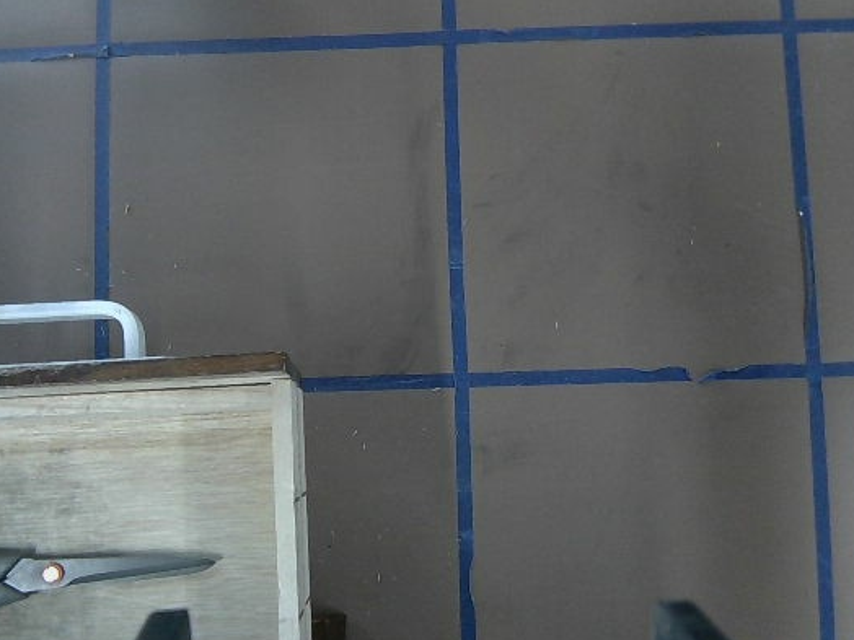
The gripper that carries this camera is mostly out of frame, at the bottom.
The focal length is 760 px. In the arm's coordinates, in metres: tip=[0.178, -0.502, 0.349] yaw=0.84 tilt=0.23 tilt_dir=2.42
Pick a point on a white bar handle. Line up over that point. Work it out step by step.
White bar handle: at (87, 308)
Where the gripper would land: (387, 500)
Offset right in the picture ≈ -0.146 m
Offset up in the picture ≈ 0.106 m
Picture right, in the arm's axes = (cos(yaw), sin(yaw)) = (cos(0.84), sin(0.84)) = (0.667, 0.745)
Picture up, in the arm's axes = (-sin(yaw), cos(yaw)) = (-0.745, 0.667)
Move = offset right · picture right + offset up · picture up = -0.146 · (0.667, 0.745) + 0.106 · (-0.745, 0.667) = (-0.176, -0.038) m
Target = tip + move = (0.178, -0.502) + (-0.176, -0.038) = (0.002, -0.540) m
Distance to move = √((-0.176)² + (-0.038)²) = 0.180 m
Lined up already (within 0.02 m)? 0.180 ≥ 0.02, so no
